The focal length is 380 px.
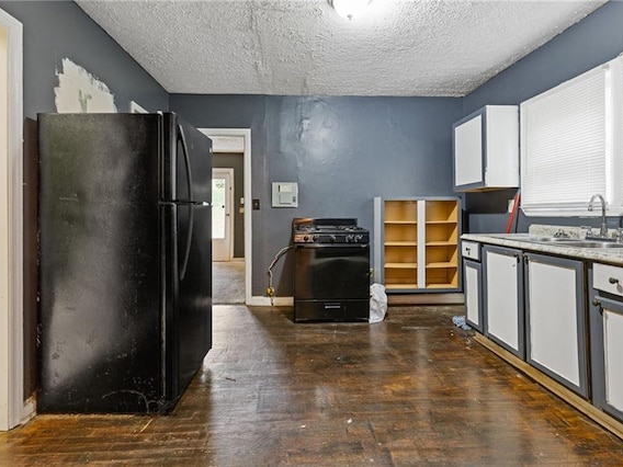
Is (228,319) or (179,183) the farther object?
(228,319)

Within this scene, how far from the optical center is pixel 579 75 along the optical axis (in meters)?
2.77

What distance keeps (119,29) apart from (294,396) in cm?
289

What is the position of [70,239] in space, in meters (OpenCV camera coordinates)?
(-1.24, 0.03, 1.95)

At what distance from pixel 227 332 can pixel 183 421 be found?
4.98ft

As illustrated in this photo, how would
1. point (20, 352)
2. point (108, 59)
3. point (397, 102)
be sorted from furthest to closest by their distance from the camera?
point (397, 102), point (108, 59), point (20, 352)

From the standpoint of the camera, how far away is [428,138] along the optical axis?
15.2 ft

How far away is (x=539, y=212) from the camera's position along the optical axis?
3185mm

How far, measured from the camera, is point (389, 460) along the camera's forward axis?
1625mm

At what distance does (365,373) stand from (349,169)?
264 centimetres

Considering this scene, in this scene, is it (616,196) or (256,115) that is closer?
(616,196)

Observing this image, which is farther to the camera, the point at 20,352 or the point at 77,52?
the point at 77,52

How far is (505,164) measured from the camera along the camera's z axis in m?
3.49

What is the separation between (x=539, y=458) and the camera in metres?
1.65

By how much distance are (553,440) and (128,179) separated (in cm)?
241

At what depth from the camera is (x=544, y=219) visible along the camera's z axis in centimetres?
317

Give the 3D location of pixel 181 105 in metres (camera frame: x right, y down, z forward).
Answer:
(-1.51, -1.48, 4.42)

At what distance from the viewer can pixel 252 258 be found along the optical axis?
450 cm

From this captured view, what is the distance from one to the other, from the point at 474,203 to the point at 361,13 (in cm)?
260

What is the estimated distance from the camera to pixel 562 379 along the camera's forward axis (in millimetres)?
2098

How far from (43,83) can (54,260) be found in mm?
983

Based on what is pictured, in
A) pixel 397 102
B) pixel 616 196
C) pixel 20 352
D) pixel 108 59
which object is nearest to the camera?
pixel 20 352

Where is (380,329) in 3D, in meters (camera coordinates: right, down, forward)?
(0.64, 0.89, 3.56)
